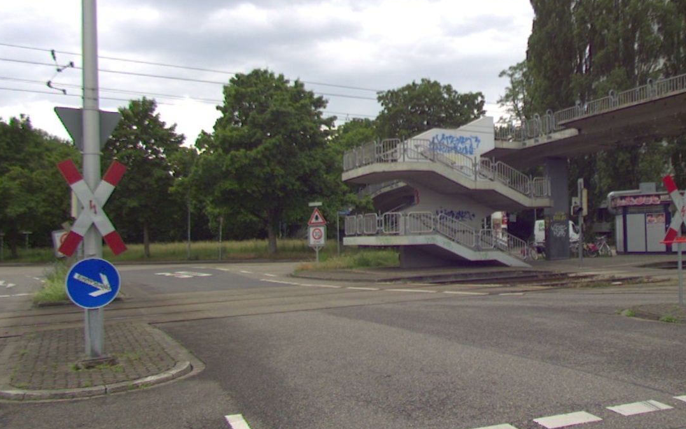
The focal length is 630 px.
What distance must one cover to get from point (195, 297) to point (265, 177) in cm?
2497

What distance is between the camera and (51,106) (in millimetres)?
8934

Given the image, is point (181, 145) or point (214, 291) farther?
point (181, 145)

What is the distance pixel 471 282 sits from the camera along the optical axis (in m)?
22.3

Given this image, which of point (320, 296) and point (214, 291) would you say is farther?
point (214, 291)

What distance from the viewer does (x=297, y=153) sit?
45243 millimetres

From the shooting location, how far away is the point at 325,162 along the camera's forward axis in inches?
1810

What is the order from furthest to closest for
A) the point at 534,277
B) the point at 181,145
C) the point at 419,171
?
the point at 181,145 > the point at 419,171 > the point at 534,277

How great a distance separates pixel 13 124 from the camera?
6756 centimetres

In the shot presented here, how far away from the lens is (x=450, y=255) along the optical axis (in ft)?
85.2

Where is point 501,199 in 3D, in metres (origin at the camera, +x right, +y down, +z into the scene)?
(6.81, -0.65, 26.64)

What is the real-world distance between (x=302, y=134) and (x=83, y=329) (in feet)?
118

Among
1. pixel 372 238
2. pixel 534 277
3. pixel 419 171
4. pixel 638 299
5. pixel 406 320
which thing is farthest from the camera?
pixel 372 238

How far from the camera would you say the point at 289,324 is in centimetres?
1152

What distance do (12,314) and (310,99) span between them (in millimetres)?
34546

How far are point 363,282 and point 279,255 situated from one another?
2755cm

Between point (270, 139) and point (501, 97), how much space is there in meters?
36.6

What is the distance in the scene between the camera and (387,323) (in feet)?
35.5

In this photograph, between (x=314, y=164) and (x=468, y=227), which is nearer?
(x=468, y=227)

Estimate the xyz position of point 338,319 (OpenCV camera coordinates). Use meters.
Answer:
(-0.06, 1.92, 12.14)

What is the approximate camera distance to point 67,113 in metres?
9.07

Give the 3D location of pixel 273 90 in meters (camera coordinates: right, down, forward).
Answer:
(-4.79, -8.52, 46.33)

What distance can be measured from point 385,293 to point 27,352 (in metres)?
10.4
